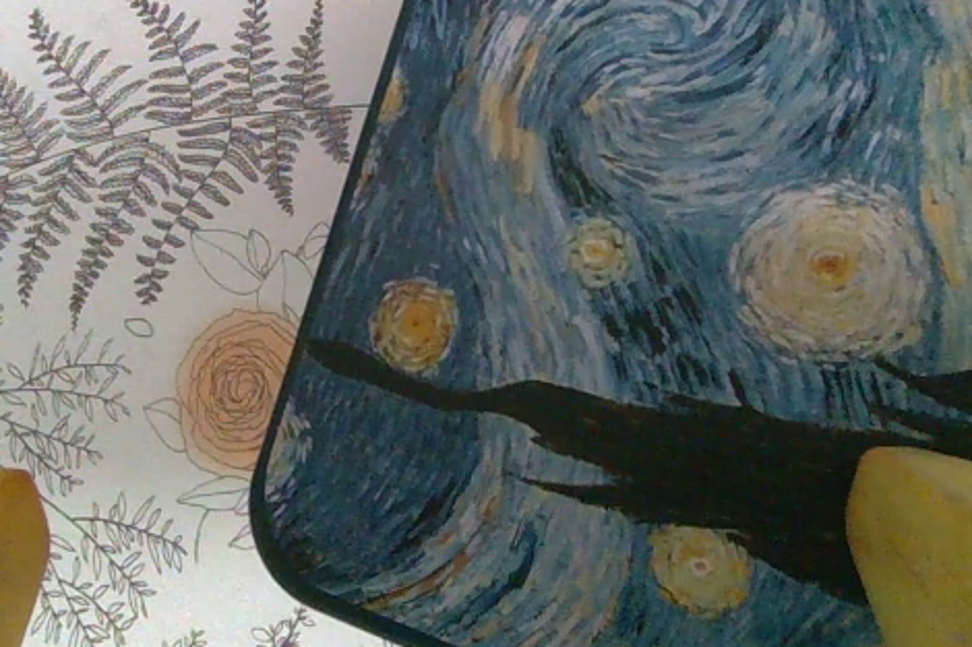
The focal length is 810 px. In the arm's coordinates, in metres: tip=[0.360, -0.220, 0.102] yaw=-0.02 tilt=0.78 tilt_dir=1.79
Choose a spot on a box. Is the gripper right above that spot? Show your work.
Box: pixel (733, 122)
Going straight down, the gripper lands at: (467, 497)
Gap right in the image ≈ 0.039 m
Gap up in the image ≈ 0.050 m
Image right, in the arm's axes = (cos(yaw), sin(yaw)) = (cos(-0.02), sin(-0.02)) = (1.000, -0.020)
Image up, in the arm's axes = (-sin(yaw), cos(yaw)) = (0.020, 1.000)
Move = gap right * image right + gap up * image up = 0.039 * (1.000, -0.020) + 0.050 * (0.020, 1.000) = (0.040, 0.049) m
New position = tip + move = (0.360, -0.220) + (0.040, 0.049) = (0.400, -0.171) m
Distance to move = sqrt(0.040^2 + 0.049^2) = 0.063 m
Lined up (within 0.02 m)? 0.063 >= 0.02, so no
